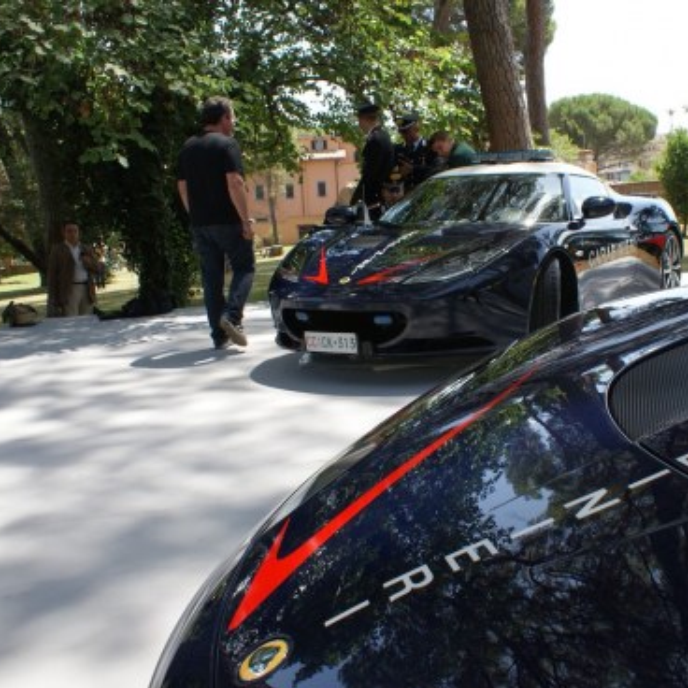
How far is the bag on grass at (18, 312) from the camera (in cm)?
959.4
